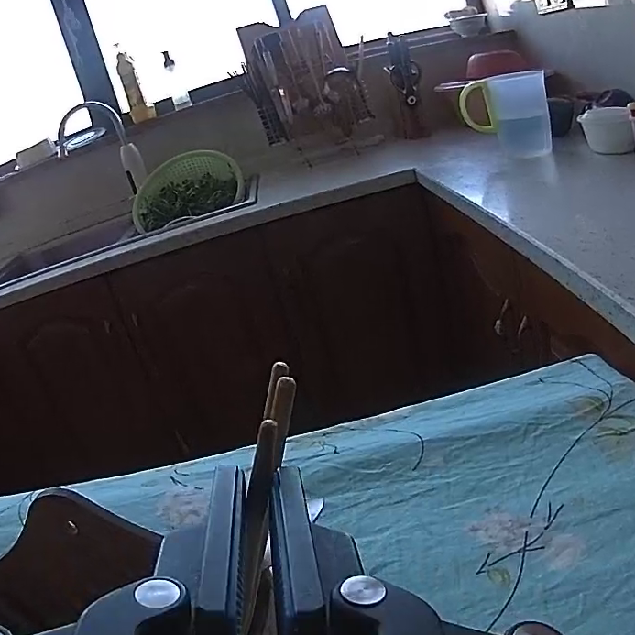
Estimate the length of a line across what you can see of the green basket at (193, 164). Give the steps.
True size: about 30.7 cm
Edge pixels: (133, 205), (240, 169)
Size in pixels = sqrt((240 - 133)^2 + (205 - 169)^2) = 113 px
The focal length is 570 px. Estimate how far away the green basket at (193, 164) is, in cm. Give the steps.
Depth = focal length * true size / size in pixels = 570 * 30.7 / 113 = 154.9 cm
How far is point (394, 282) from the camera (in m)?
1.244
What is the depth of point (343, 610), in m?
0.072
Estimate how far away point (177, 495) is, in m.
0.452
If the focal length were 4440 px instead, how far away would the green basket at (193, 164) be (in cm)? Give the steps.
Depth = focal length * true size / size in pixels = 4440 * 30.7 / 113 = 1206.3 cm
